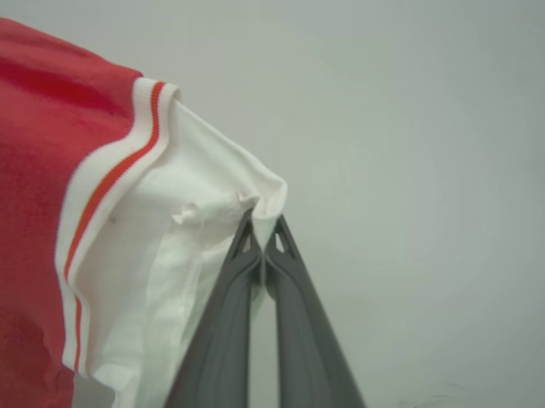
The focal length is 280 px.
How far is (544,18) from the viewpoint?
290 mm

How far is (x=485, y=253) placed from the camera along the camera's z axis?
0.338 meters

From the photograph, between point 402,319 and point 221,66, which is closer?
point 221,66

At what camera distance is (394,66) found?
0.283 meters

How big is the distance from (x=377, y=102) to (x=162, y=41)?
0.222m

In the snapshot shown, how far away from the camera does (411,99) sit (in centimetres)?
28.7

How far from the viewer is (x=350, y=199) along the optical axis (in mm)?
307

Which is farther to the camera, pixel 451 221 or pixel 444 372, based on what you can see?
pixel 444 372

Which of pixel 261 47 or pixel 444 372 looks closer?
pixel 261 47

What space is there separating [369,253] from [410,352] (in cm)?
16.6

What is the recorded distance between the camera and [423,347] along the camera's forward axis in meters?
0.373

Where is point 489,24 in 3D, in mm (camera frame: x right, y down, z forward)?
(229, -190, 287)

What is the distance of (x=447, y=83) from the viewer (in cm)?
29.8

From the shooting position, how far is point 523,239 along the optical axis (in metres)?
0.336

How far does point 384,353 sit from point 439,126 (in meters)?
0.293

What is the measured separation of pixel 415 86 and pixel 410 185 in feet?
0.340

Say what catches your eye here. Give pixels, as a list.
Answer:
- garment [170,243]

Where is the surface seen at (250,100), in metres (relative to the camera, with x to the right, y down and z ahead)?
(-0.022, -0.103, 0.271)
